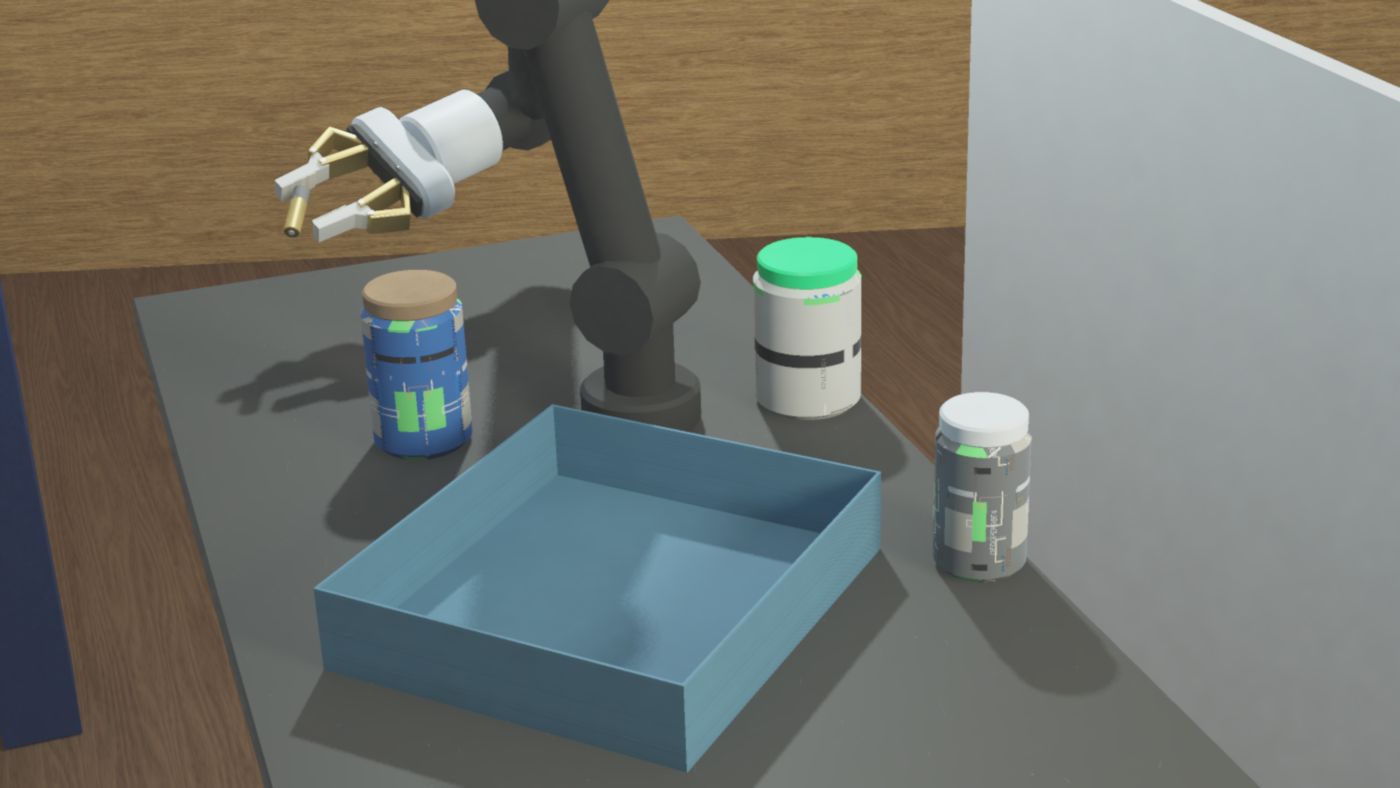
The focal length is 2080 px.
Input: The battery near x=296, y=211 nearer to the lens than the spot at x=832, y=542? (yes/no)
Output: No.
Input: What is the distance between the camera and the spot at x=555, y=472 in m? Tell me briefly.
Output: Somewhere near 1.62 m.
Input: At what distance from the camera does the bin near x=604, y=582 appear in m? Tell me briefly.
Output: Estimated at 1.47 m.
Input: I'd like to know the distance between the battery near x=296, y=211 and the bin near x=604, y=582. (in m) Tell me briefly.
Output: It's about 0.51 m.
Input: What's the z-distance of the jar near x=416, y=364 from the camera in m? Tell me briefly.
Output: Its depth is about 1.62 m.
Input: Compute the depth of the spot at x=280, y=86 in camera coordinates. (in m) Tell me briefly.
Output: 4.26 m from the camera.
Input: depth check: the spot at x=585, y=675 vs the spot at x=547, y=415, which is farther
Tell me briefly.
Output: I think the spot at x=547, y=415.
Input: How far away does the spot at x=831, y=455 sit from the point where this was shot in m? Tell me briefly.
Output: Its depth is about 1.65 m.
